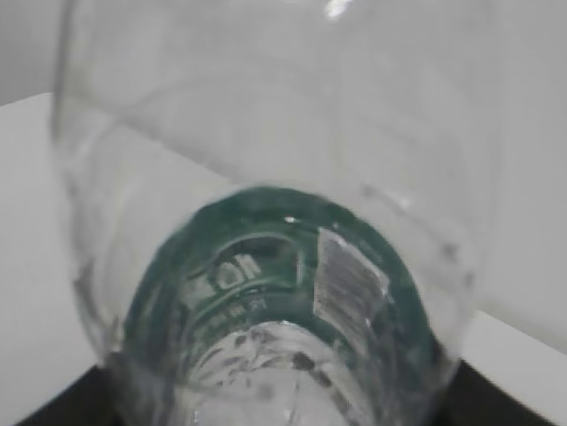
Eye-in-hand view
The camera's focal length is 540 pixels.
**Distance from the point at (x=542, y=107) to the point at (x=448, y=141)?
a. 0.150 meters
b. 0.075 meters**
b.

**Distance from the point at (x=544, y=192) to the point at (x=490, y=325)?
a. 0.141 meters
b. 0.085 meters
c. 0.235 meters
d. 0.051 meters**
a.

**Distance from the point at (x=379, y=160) to the point at (x=472, y=32)?
a. 0.060 meters
b. 0.124 meters**
b.

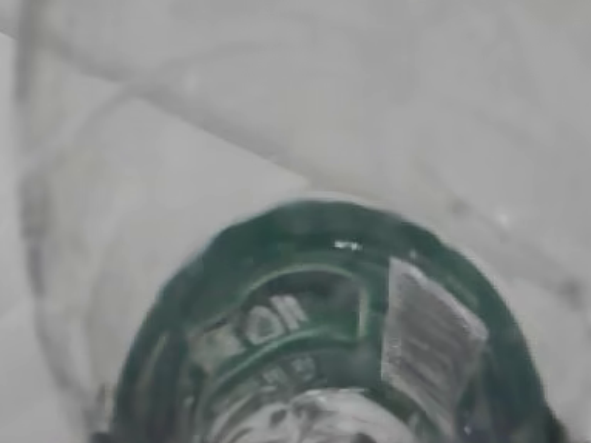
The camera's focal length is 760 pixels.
**Distance from the point at (x=570, y=2) to the point at (x=14, y=281)?
a. 0.387 meters
b. 0.585 meters**
a.

**Distance from the point at (x=511, y=57) to the point at (x=329, y=145)?
a. 0.194 meters
b. 0.127 meters**
b.

**Distance from the point at (x=25, y=358) to the point at (x=465, y=206)?
a. 0.282 meters
b. 0.169 meters**
a.

